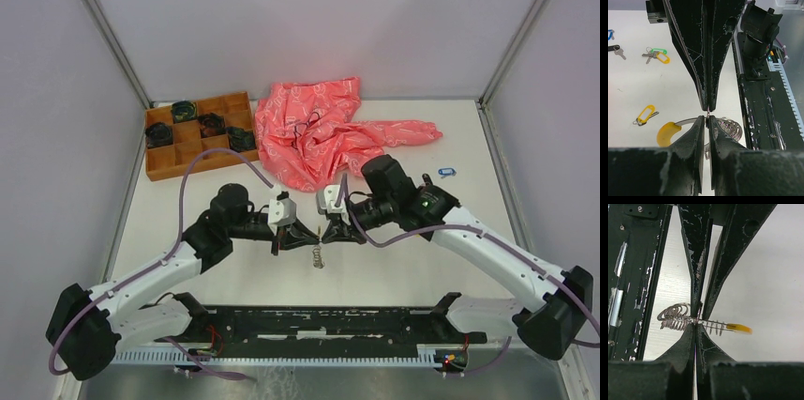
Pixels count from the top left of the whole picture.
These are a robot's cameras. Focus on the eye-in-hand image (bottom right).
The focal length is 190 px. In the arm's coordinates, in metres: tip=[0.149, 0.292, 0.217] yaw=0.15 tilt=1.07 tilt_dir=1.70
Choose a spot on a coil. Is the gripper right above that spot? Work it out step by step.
Coil: at (676, 320)
Going straight down, the gripper lands at: (693, 334)
Gap right in the image ≈ -0.017 m
Gap up in the image ≈ 0.007 m
Image right, in the arm's axes = (cos(yaw), sin(yaw)) = (cos(0.15), sin(0.15)) = (0.989, 0.149)
Image up, in the arm's axes = (-sin(yaw), cos(yaw)) = (-0.149, 0.989)
Move = gap right × image right + gap up × image up = -0.017 × (0.989, 0.149) + 0.007 × (-0.149, 0.989) = (-0.018, 0.004) m
Goal = tip + move = (0.149, 0.292) + (-0.018, 0.004) = (0.131, 0.296) m
Length of the move = √((-0.018)² + 0.004²) = 0.018 m
Lined up (within 0.02 m)? 0.018 < 0.02, so yes
